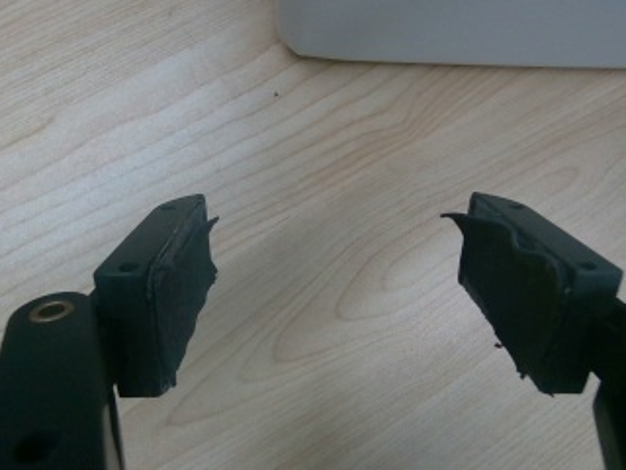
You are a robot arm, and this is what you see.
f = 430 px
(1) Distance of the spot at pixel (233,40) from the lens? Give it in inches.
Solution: 7.4 inches.
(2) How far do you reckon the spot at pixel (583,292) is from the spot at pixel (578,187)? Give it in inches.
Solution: 5.7 inches.
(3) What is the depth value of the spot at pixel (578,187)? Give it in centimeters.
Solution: 19.3 centimeters.
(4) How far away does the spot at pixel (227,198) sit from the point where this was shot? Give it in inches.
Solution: 7.0 inches.
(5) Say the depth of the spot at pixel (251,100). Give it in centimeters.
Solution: 18.4 centimeters.
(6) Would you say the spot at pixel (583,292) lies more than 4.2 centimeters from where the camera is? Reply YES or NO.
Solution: YES.
